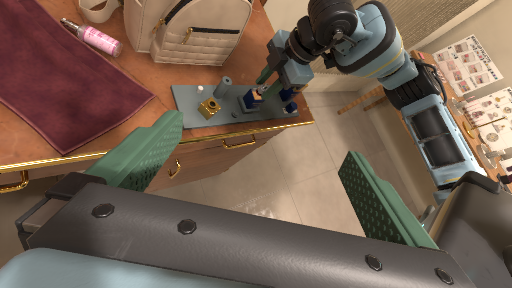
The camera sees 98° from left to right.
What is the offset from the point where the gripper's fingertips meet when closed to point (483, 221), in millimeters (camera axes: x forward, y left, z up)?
(118, -267, -93)

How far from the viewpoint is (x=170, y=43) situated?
466mm

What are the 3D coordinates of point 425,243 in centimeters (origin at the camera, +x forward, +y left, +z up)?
(9.0, -6.7, -4.0)

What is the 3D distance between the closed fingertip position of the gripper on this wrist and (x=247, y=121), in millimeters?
436

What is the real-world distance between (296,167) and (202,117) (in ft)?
4.251

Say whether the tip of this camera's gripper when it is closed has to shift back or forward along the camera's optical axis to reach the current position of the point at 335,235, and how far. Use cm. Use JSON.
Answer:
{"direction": "back", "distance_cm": 8.7}

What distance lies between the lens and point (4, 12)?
1.264ft

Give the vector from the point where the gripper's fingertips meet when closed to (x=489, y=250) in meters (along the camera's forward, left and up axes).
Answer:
(0.083, -0.237, -0.111)

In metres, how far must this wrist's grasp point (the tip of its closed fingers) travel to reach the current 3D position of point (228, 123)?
0.406

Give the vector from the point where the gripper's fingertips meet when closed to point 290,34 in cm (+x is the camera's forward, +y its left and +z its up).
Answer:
(26.3, -5.7, 20.2)

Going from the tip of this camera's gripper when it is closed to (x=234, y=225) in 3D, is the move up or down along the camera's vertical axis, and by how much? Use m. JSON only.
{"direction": "down", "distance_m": 0.022}

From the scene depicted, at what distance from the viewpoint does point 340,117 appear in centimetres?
230.8

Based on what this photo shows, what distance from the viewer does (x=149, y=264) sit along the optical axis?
0.157 feet

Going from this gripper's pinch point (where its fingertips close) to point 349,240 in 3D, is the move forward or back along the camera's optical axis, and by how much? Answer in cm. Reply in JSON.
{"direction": "back", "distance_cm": 8.7}

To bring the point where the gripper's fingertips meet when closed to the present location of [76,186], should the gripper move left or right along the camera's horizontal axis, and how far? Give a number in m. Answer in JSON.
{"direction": "left", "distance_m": 0.063}

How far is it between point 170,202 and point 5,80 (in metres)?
0.494

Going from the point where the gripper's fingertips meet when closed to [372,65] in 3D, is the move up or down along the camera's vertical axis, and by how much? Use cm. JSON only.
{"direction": "up", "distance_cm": 14.7}

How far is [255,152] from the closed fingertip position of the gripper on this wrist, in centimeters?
141.4

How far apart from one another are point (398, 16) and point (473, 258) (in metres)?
1.483

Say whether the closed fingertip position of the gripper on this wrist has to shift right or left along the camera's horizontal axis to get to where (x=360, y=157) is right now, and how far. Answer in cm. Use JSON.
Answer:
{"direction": "right", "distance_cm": 6.1}
